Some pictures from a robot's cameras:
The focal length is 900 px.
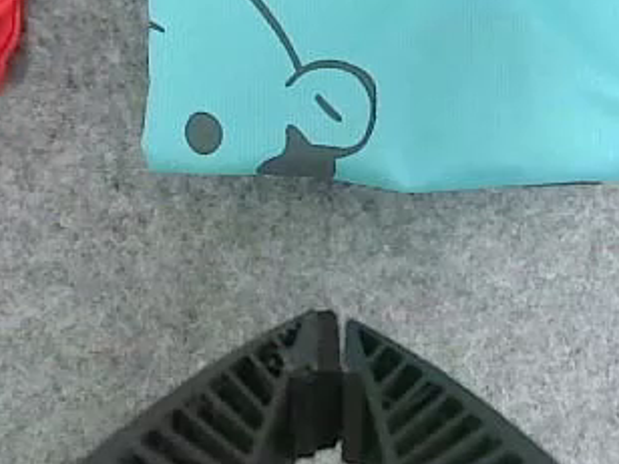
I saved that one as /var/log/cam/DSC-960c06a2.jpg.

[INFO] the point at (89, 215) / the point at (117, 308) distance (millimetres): 28
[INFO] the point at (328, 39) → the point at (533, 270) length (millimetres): 107
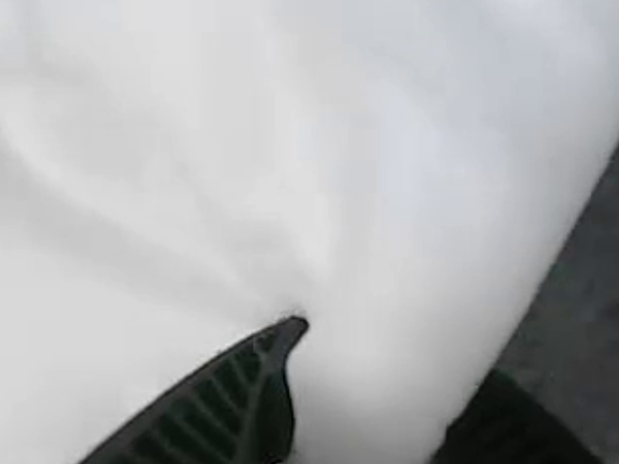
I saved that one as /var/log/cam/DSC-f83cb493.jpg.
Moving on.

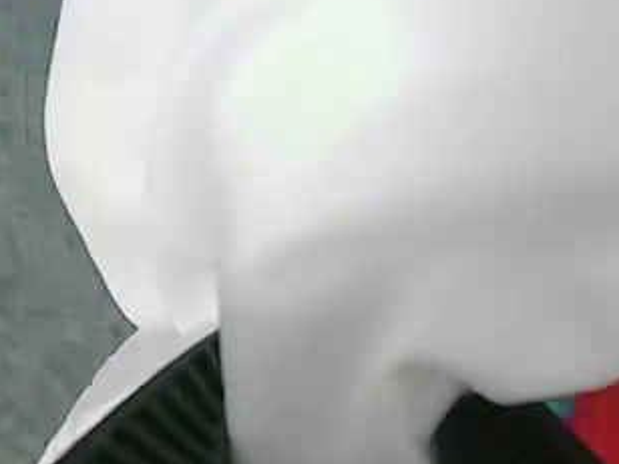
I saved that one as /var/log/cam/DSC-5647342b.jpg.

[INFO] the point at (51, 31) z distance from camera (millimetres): 279
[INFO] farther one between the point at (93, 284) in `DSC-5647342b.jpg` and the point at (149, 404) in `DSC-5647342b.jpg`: point at (93, 284) in `DSC-5647342b.jpg`
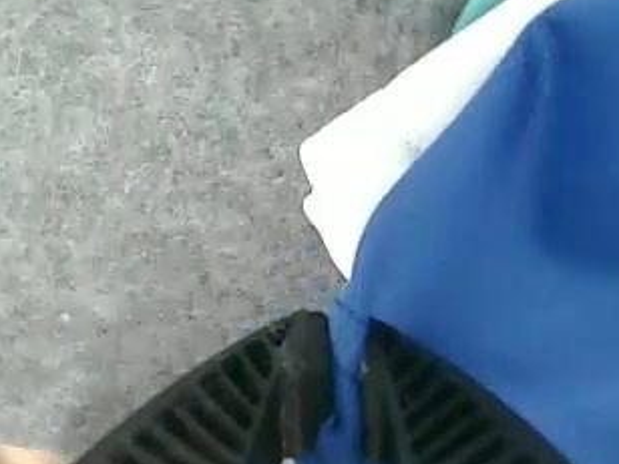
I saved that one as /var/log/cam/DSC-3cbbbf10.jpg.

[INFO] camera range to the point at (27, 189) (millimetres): 225
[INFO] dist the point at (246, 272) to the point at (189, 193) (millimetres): 24
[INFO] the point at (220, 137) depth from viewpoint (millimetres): 215
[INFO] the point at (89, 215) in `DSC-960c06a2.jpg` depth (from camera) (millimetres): 275
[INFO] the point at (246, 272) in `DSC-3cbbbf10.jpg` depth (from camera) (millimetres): 229
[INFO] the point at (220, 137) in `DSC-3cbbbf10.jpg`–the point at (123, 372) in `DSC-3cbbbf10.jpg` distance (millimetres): 71
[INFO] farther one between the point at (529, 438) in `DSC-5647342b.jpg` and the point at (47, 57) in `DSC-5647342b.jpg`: point at (47, 57) in `DSC-5647342b.jpg`
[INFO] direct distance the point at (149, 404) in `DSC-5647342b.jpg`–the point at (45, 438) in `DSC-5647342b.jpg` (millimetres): 198
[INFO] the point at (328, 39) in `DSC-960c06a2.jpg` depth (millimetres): 248
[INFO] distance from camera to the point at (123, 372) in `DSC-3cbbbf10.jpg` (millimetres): 244
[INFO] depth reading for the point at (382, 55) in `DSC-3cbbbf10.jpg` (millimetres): 202
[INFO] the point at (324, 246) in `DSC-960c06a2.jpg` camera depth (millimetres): 285
